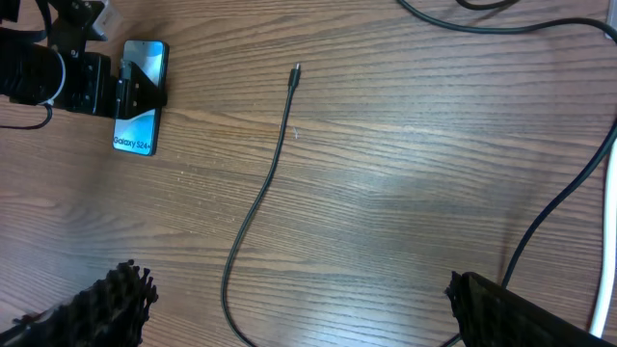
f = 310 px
the point at column 614, row 215 depth from viewpoint ... 26.9 centimetres
distance camera to the point at column 397, row 36 ... 32.6 centimetres
camera-to-point at column 228, row 283 distance ... 40.0 centimetres
